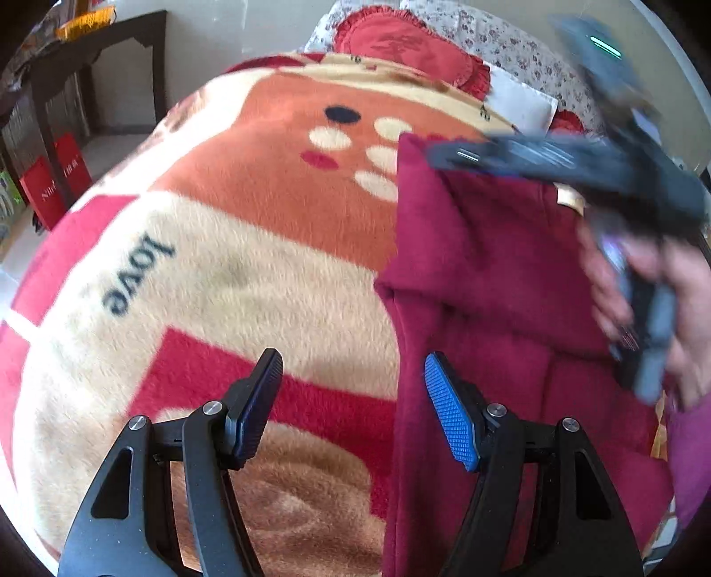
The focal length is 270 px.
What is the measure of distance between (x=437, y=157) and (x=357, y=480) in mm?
202

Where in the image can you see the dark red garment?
(498, 284)

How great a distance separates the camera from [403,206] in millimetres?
182

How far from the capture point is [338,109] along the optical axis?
0.24 metres

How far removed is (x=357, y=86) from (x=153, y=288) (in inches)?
12.54

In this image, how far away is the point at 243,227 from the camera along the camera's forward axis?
0.16m

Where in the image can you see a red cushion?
[400, 49]

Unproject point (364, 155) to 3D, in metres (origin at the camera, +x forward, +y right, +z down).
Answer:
(0.227, 0.011, -0.123)

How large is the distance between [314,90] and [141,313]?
0.29 m

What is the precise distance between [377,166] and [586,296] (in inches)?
9.33

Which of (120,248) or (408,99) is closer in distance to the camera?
(120,248)

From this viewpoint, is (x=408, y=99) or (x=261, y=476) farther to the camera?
(x=408, y=99)

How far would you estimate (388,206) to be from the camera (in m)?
0.21

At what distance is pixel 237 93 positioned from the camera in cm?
24.1

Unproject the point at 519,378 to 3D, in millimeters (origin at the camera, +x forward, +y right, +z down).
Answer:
(148, 110, 58)

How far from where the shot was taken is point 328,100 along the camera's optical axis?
0.24 m

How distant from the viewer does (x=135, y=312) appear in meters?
0.11

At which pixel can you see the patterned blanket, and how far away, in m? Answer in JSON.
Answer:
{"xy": [249, 249], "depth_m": 0.156}

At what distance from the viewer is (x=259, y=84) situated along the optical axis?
24.5 centimetres
